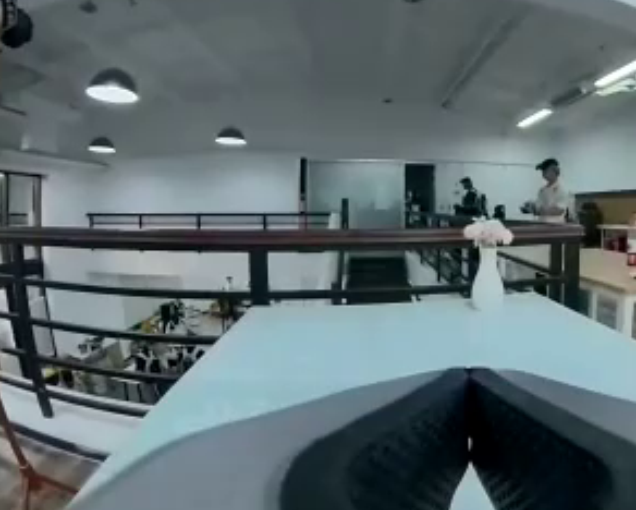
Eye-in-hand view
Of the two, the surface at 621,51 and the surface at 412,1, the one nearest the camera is the surface at 412,1.
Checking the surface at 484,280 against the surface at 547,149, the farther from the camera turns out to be the surface at 547,149.
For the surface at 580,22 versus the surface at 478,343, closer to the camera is the surface at 478,343.
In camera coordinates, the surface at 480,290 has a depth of 0.91 m.
